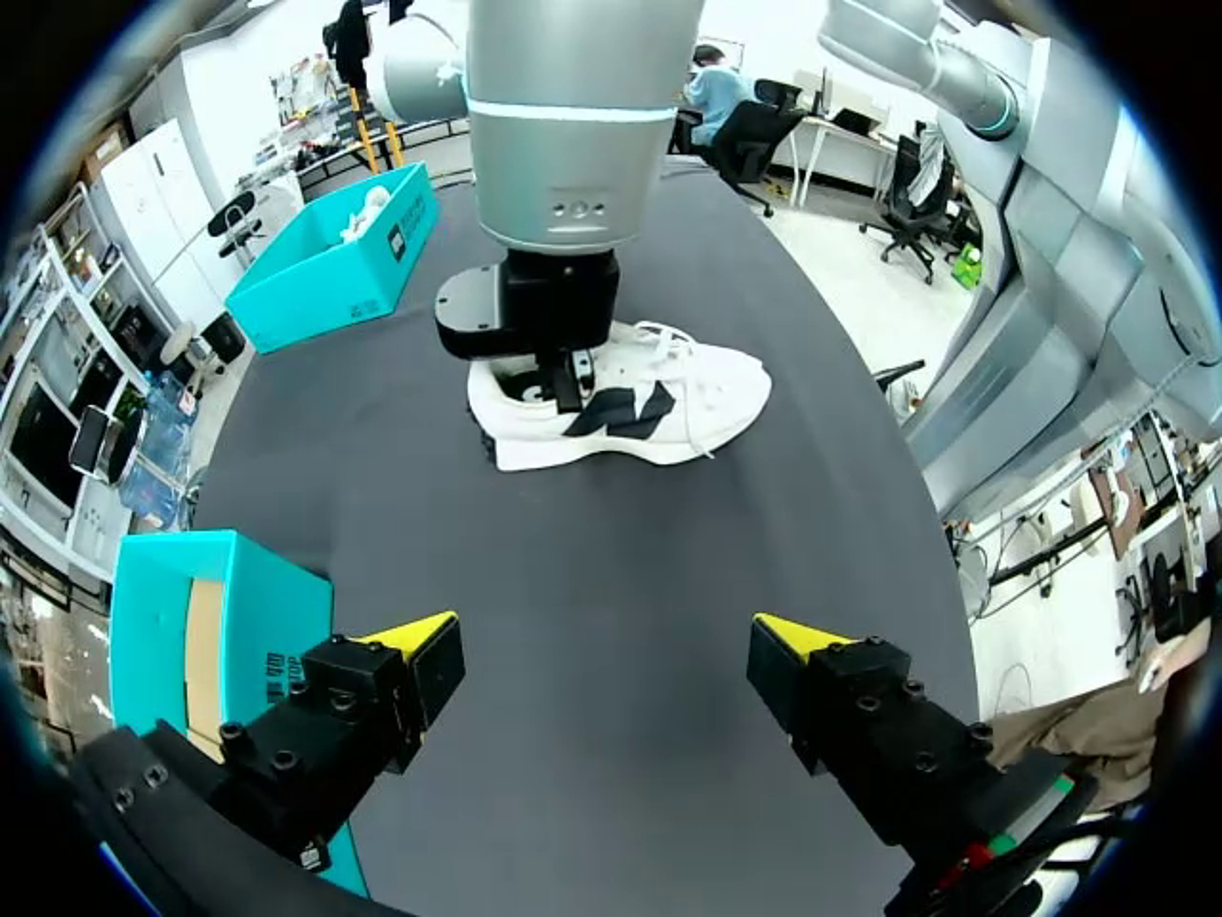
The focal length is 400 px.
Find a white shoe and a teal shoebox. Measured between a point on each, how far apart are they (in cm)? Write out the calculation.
White shoe: at (673, 400), depth ≈ 34.5 cm
Teal shoebox: at (312, 285), depth ≈ 42.6 cm
Gap across the image ≈ 53.0 cm
Depth gap = 42.6 - 34.5 = 8.1 cm
Straight-line distance = √(gap across the image² + depth gap²) = √(53.0² + 8.1²) = 53.6 cm
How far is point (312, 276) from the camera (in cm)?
41.4
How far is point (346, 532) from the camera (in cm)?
34.9
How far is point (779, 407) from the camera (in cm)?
41.9
